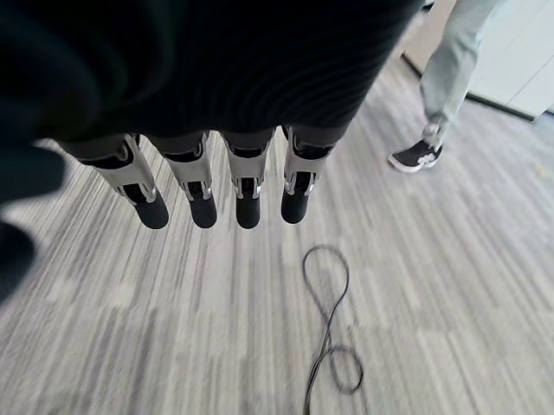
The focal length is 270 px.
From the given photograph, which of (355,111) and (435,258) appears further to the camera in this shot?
(435,258)

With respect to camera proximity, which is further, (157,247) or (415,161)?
(415,161)

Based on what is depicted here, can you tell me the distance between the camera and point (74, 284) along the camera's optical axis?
0.504 m

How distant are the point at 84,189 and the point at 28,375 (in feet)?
1.297

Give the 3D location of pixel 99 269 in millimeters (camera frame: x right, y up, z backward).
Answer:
(-318, -92, -531)

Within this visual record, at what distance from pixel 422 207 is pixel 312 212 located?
1.400ft

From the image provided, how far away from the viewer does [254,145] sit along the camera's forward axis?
0.278 ft

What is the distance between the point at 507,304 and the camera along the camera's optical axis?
73.0 centimetres

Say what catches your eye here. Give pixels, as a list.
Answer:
- trouser leg (450, 70)

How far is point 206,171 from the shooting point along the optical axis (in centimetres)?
11.6

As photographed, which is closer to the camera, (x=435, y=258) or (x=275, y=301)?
(x=275, y=301)

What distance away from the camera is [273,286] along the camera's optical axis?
59.9cm

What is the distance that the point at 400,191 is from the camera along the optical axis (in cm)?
94.7

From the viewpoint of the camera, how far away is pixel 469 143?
1320 mm

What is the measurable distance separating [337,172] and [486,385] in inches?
26.15

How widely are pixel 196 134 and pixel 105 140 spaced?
0.082 feet

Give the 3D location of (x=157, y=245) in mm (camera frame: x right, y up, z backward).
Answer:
(-229, -53, -597)

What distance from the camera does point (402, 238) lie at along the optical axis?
0.807 metres
